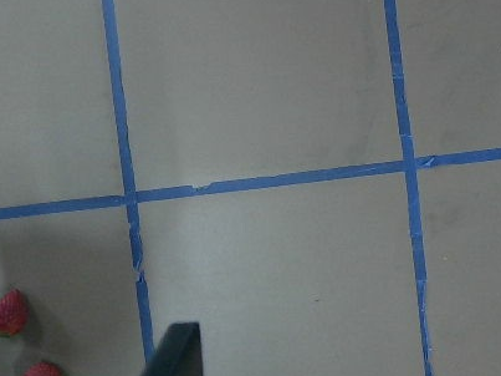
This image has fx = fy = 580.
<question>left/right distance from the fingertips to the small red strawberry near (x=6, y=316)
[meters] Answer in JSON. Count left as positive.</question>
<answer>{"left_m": 0.283}</answer>
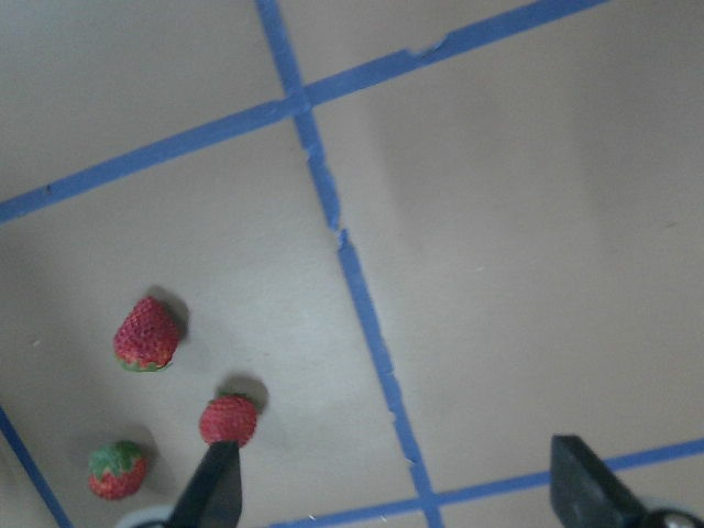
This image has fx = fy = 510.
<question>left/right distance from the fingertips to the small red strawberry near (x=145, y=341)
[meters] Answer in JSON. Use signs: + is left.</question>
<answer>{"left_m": 0.117}</answer>
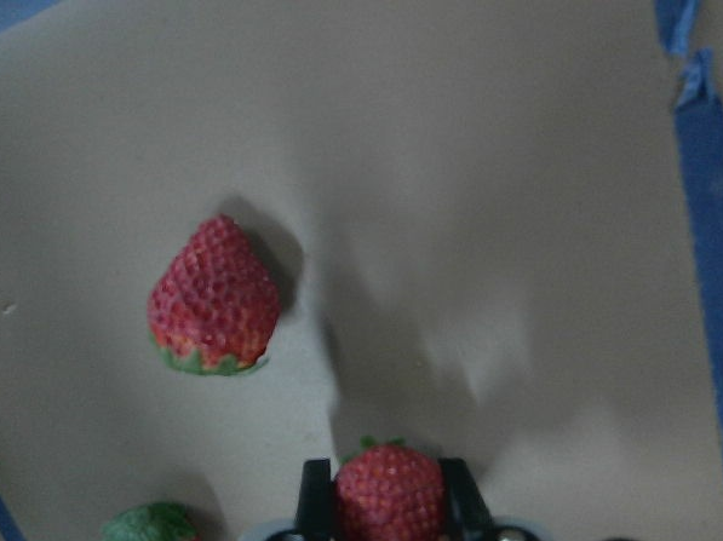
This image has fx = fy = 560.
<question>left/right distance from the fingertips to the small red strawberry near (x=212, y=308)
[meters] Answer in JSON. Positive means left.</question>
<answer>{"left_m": 0.041}</answer>
